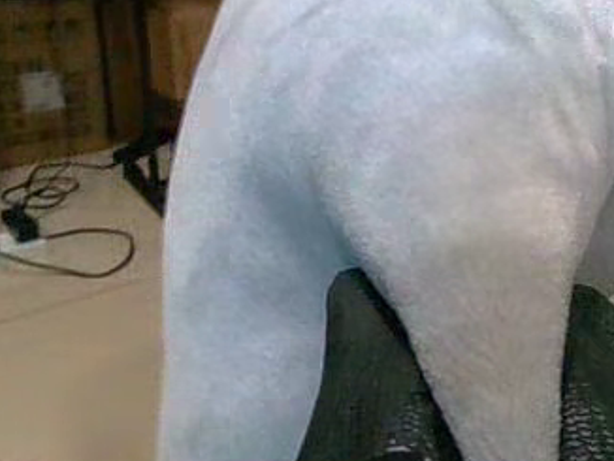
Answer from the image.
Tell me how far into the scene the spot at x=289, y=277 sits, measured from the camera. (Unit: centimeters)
It's roughly 10.4 cm from the lens.
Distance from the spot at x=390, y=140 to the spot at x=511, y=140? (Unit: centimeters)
They're about 1.2 cm apart.
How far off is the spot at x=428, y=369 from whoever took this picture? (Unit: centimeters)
It's 6.4 cm away.
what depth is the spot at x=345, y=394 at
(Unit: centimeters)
Maybe 6.5 cm.
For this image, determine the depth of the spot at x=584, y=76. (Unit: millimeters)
Depth: 90 mm.
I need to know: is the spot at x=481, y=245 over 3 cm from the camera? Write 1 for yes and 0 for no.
1
